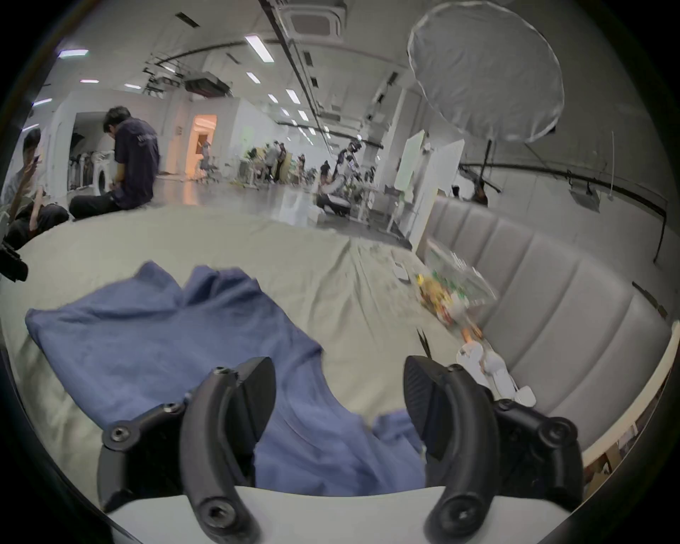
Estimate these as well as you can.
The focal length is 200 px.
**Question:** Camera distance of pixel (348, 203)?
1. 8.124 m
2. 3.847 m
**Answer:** 2

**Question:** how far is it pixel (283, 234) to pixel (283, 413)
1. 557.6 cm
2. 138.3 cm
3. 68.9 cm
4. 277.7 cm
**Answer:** 3

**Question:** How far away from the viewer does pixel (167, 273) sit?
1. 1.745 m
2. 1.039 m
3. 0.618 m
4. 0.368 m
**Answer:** 4

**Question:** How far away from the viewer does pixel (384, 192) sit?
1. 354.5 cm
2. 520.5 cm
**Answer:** 1

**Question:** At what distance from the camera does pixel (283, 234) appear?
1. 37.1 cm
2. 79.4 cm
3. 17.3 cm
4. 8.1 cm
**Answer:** 2

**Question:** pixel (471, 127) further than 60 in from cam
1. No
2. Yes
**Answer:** 1

